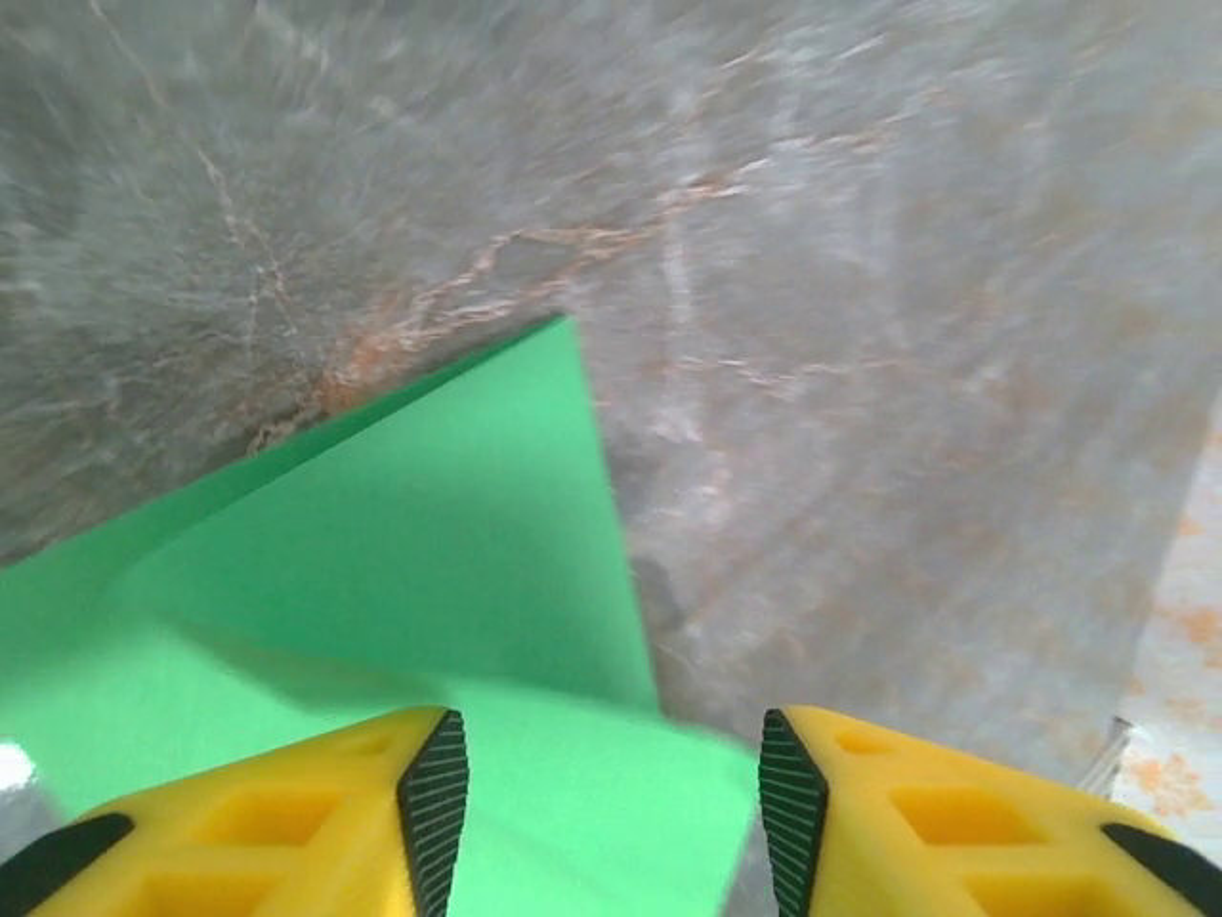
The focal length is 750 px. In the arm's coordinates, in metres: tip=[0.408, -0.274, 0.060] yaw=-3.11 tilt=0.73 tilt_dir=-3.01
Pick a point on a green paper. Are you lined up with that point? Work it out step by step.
Green paper: pixel (440, 574)
Going straight down, the gripper lands at: (437, 598)
Offset right in the picture ≈ 0.001 m
Offset up in the picture ≈ 0.004 m
Picture right, in the arm's axes = (cos(yaw), sin(yaw)) = (cos(-3.11), sin(-3.11)) = (-1.000, -0.032)
Picture up, in the arm's axes = (-sin(yaw), cos(yaw)) = (0.032, -1.000)
Move = offset right * picture right + offset up * picture up = 0.001 * (-1.000, -0.032) + 0.004 * (0.032, -1.000) = (-0.001, -0.004) m
Target = tip + move = (0.408, -0.274) + (-0.001, -0.004) = (0.407, -0.278) m
Length of the move = sqrt((-0.001)^2 + (-0.004)^2) = 0.004 m
Lined up (within 0.02 m)? 0.004 < 0.02, so yes
